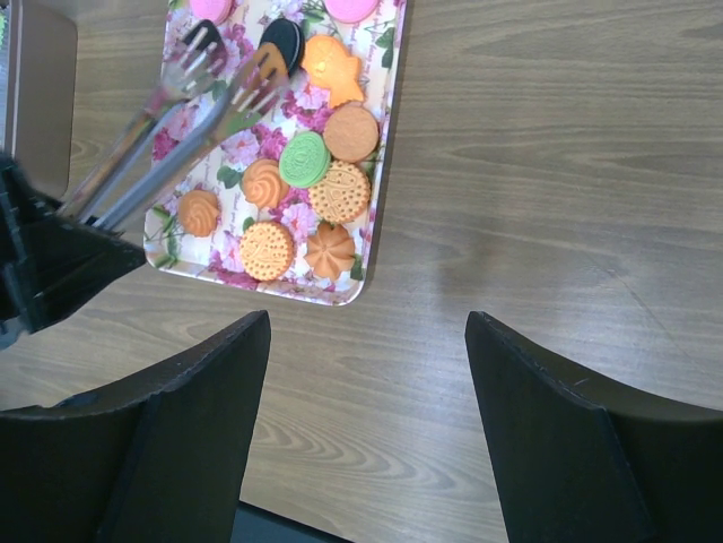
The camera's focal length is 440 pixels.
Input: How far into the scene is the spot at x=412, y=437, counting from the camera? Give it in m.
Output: 0.338 meters
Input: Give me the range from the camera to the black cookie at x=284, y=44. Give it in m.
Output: 0.334 meters
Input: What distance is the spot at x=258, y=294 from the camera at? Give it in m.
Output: 0.376 meters
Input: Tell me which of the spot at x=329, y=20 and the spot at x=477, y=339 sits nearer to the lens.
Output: The spot at x=477, y=339
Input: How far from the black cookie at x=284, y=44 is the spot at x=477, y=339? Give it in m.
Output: 0.294 meters
